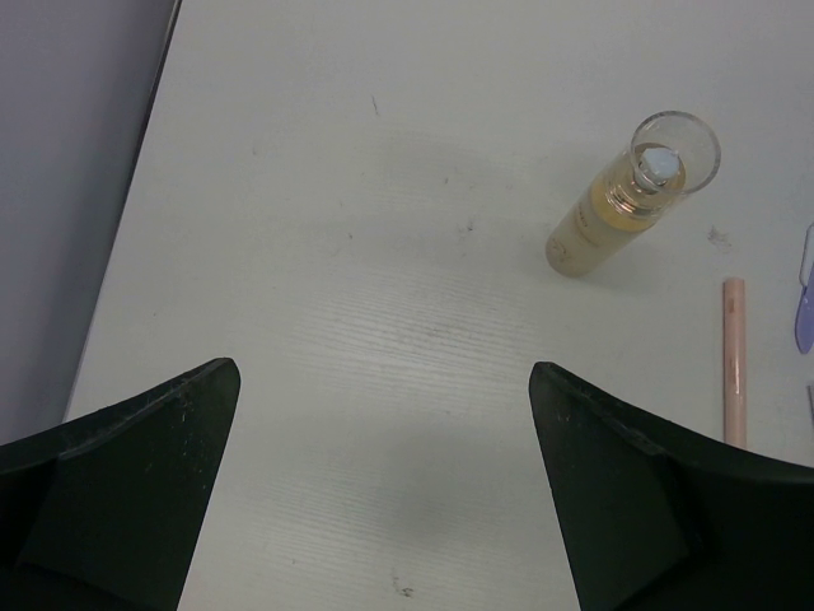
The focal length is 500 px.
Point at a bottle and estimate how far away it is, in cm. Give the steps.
Pixel: (623, 204)
Edge pixels: (608, 167), (653, 226)
Apparent size = sqrt((653 - 608)**2 + (226 - 167)**2) = 74 px
Actual size ~ 4.1 cm
Distance = focal length * actual size / apparent size = 500 * 4.1 / 74 = 27.7 cm
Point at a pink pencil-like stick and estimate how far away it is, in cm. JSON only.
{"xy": [734, 363], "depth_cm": 36.3}
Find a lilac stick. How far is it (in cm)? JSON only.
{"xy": [805, 287], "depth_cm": 37.2}
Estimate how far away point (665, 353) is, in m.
0.370
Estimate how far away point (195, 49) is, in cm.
43.6
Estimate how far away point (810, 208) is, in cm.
38.3
